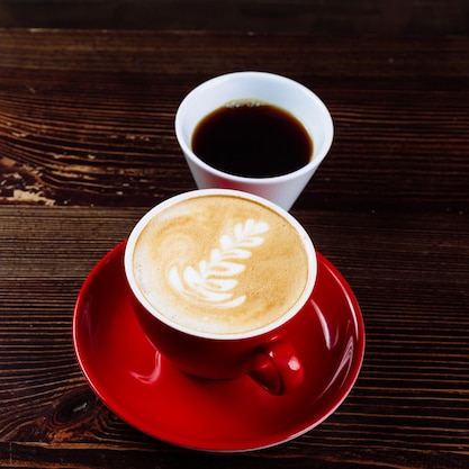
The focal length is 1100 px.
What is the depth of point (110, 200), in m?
0.65
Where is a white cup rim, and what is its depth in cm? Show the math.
Location: (230, 194)
Edge pixels: (126, 252), (315, 277)
Size in the image = sqrt((315 - 126)**2 + (277 - 252)**2) = 191 px
True size ~ 9.1 cm
Depth = focal length * true size / size in the image = 1100 * 9.1 / 191 = 52.4 cm
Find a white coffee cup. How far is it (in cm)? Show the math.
Location: (267, 95)
Edge pixels: (177, 113), (330, 146)
Size in the image = sqrt((330 - 177)**2 + (146 - 113)**2) = 157 px
True size ~ 8.8 cm
Depth = focal length * true size / size in the image = 1100 * 8.8 / 157 = 61.7 cm
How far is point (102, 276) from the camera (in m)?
0.59
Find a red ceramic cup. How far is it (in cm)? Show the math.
Location: (224, 283)
Edge pixels: (172, 198), (287, 391)
Size in the image = sqrt((287 - 172)**2 + (391 - 198)**2) = 225 px
True size ~ 11.0 cm
Depth = focal length * true size / size in the image = 1100 * 11.0 / 225 = 53.8 cm
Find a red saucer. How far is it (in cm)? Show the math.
Location: (206, 398)
Edge pixels: (78, 360), (354, 378)
Size in the image = sqrt((354 - 78)**2 + (378 - 360)**2) = 277 px
True size ~ 13.9 cm
Depth = focal length * true size / size in the image = 1100 * 13.9 / 277 = 55.2 cm
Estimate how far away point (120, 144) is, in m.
0.68
